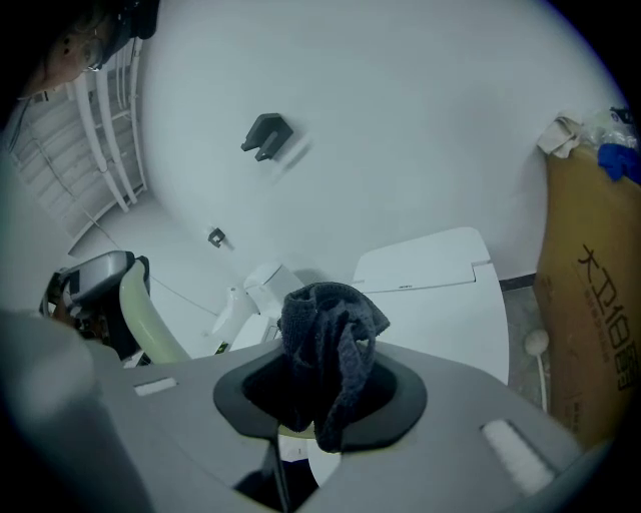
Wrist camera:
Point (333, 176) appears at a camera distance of 53.2 cm.
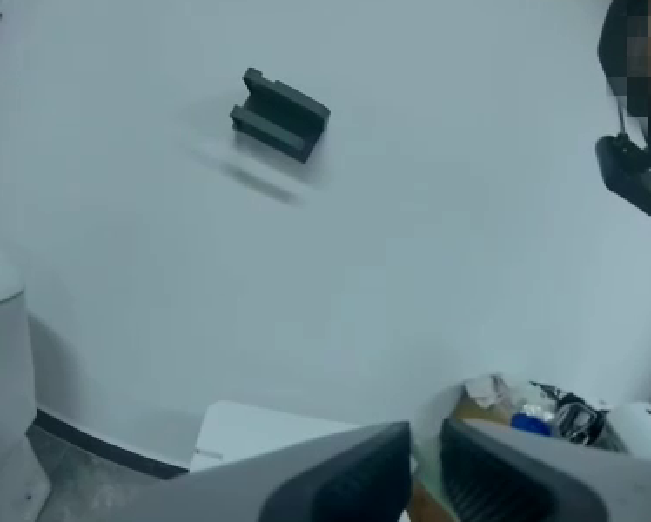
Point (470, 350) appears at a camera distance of 70.0 cm.
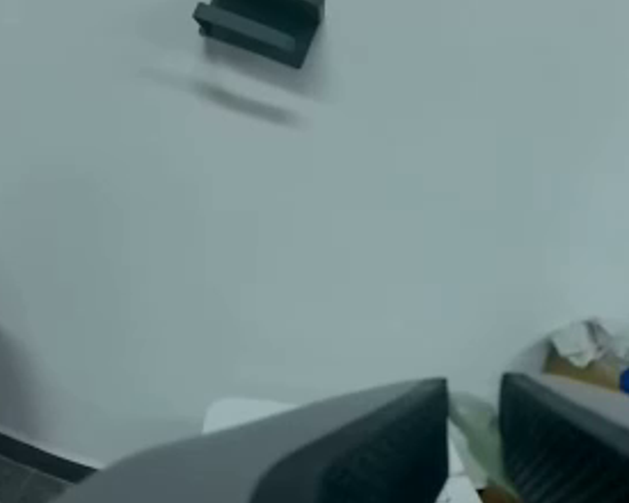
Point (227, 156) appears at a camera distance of 58.8 cm.
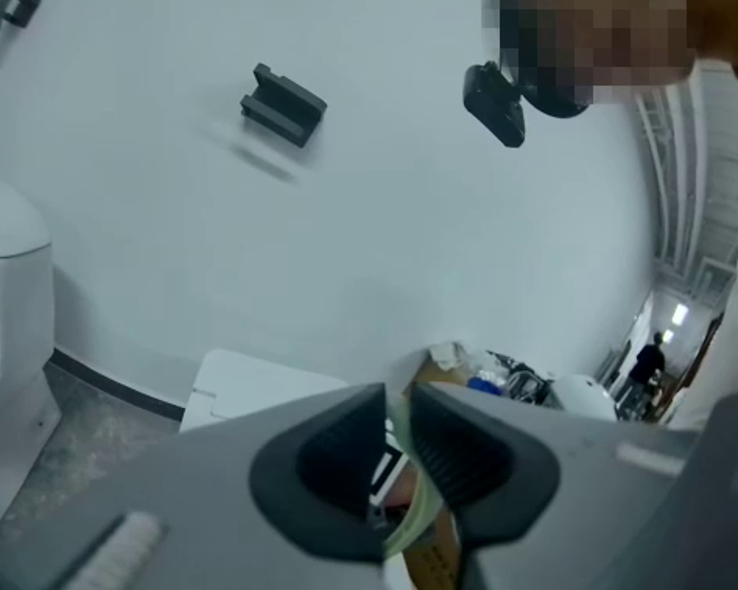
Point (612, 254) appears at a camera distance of 114.3 cm.
